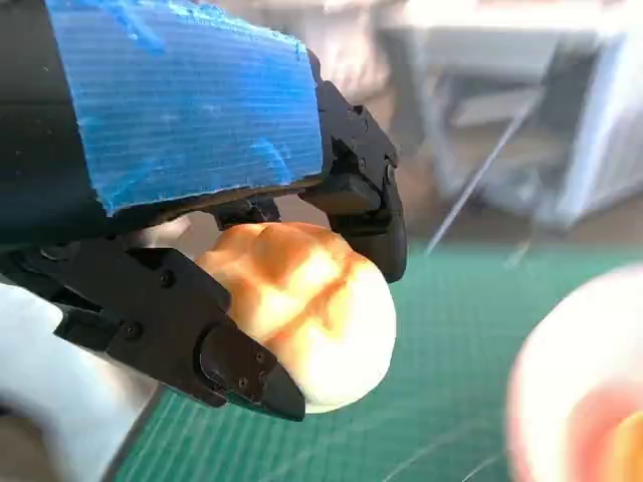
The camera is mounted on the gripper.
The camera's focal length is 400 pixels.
Question: What depth would a depth sensor at the camera report for the spot at pixel (501, 297) in cm? Reply in plain English.
Answer: The camera's distance to the spot at pixel (501, 297) comes out to 31.8 centimeters.

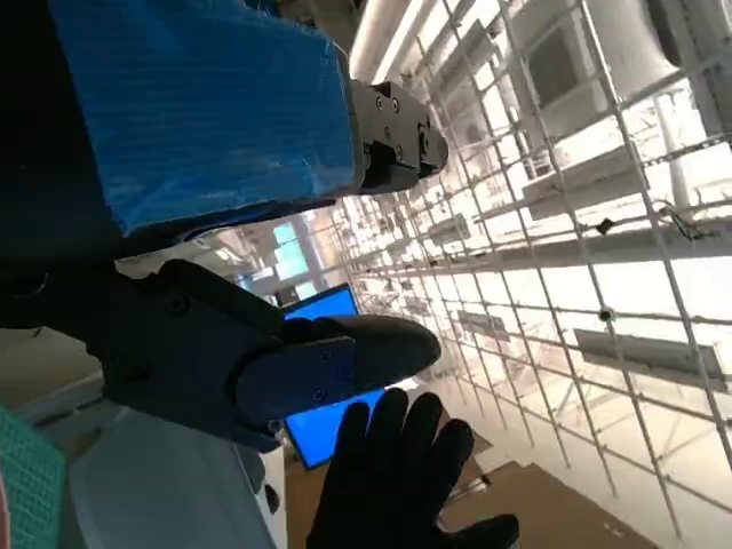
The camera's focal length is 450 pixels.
Question: What depth would a depth sensor at the camera report for the spot at pixel (590, 240) in cm? Reply in plain English.
Answer: The camera's distance to the spot at pixel (590, 240) comes out to 299.1 centimeters.

